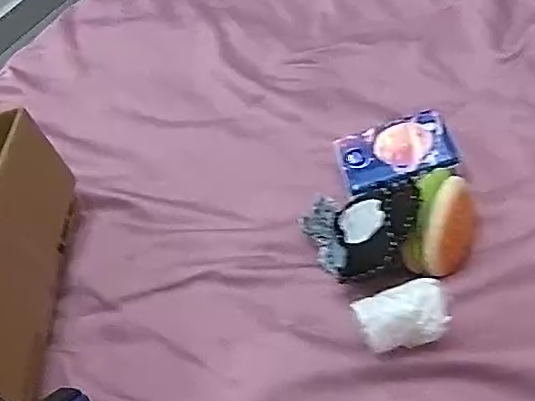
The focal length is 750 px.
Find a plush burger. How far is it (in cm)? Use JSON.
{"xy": [441, 223], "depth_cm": 40.1}
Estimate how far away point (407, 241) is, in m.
0.404
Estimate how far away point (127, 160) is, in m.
0.563
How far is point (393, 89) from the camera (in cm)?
55.1
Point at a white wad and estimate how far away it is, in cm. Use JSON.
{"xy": [402, 318], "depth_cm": 36.1}
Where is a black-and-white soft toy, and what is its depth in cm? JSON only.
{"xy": [363, 236], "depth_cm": 40.8}
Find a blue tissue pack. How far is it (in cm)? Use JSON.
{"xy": [394, 150], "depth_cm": 47.4}
